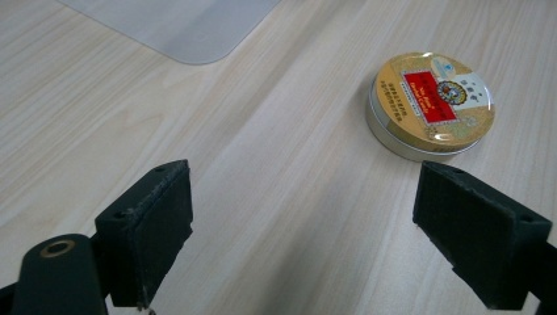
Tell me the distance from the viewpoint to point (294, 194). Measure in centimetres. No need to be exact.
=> 16
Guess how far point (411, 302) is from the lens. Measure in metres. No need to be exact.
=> 0.14
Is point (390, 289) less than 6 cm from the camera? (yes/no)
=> No
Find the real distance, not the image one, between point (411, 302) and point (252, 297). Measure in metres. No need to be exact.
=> 0.08
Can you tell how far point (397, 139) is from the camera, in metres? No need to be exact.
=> 0.16
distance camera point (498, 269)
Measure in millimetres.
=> 66
